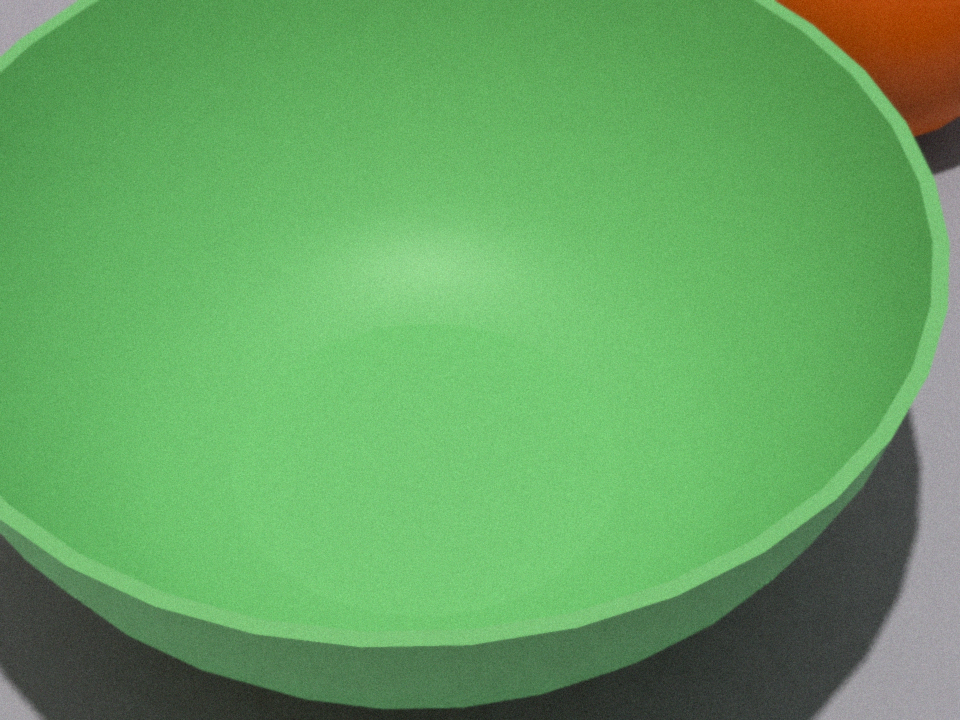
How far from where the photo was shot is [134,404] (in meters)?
0.466

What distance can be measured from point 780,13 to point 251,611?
0.518 ft

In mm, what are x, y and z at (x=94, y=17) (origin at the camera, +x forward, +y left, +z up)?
(466, 78, 69)

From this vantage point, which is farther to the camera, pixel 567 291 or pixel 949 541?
pixel 567 291

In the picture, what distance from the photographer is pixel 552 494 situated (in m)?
0.461

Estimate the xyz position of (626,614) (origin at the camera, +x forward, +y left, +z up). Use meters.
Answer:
(0.358, -0.023, -0.040)

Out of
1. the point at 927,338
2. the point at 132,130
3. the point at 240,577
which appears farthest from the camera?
the point at 132,130

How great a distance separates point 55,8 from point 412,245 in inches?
5.33

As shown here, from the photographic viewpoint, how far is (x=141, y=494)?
45.2cm

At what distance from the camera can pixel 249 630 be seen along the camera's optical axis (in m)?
0.355

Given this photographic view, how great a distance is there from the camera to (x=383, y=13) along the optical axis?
49.4 centimetres

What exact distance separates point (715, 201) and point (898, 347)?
75mm

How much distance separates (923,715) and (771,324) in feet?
0.278

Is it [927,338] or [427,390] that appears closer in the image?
[927,338]

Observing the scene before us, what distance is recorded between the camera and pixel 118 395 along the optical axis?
1.525 ft

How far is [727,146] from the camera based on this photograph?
477 millimetres

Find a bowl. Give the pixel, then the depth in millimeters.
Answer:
[446, 326], 494 millimeters

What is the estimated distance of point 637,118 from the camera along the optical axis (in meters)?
0.489
